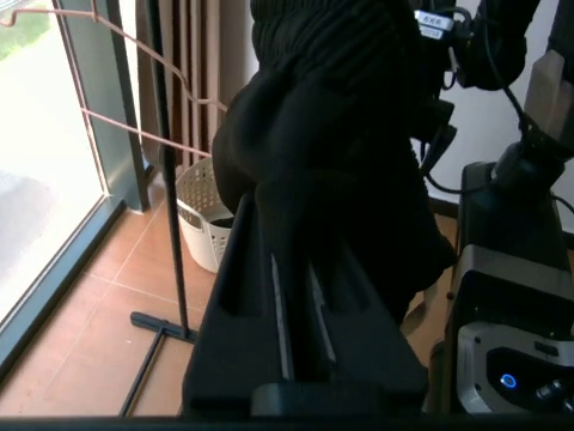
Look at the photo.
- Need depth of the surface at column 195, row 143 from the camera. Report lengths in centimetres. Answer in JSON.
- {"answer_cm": 158.4}
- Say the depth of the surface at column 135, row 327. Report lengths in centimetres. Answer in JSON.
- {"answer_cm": 128.6}
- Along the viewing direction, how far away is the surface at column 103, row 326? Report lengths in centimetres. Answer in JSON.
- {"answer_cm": 127.1}
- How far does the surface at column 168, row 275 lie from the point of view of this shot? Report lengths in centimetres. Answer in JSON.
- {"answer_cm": 144.2}
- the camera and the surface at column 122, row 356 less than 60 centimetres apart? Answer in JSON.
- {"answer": false}
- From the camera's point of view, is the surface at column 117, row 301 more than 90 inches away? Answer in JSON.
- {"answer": false}
